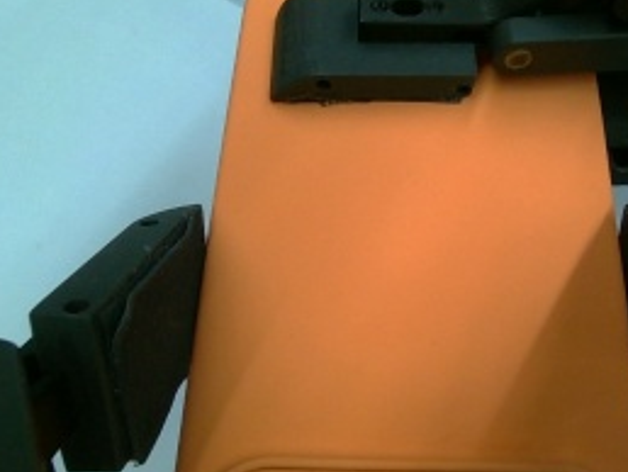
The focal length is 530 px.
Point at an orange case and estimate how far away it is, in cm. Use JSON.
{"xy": [410, 388], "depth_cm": 8.1}
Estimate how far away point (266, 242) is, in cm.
8.8
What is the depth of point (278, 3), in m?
0.108
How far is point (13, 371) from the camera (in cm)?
6.1
